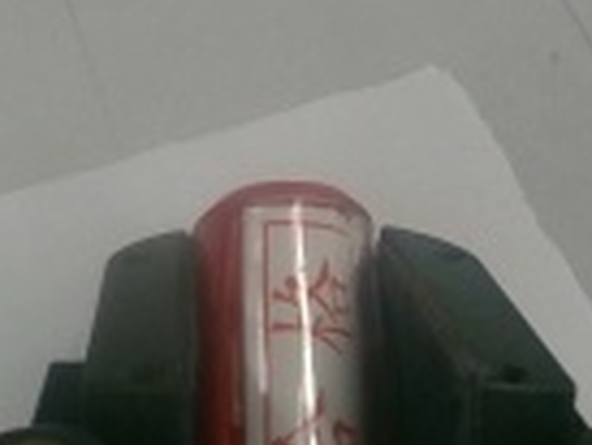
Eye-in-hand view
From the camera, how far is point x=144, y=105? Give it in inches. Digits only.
6.6
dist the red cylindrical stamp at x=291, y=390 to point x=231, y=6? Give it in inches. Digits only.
4.3
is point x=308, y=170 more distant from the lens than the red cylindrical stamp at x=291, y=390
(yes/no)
Yes.
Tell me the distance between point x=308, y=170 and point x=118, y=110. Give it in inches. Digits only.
1.4
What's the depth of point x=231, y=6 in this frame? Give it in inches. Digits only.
7.0
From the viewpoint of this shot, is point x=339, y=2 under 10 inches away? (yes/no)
Yes.
